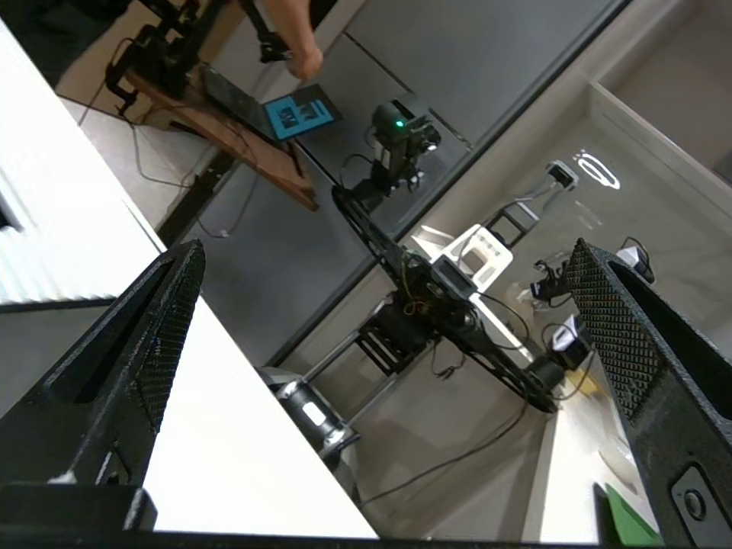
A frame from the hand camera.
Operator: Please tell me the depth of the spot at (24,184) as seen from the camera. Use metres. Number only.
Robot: 0.15
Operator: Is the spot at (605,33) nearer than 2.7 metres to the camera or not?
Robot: Yes.
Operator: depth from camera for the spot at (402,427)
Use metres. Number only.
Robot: 1.34
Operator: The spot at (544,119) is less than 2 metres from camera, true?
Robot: Yes.
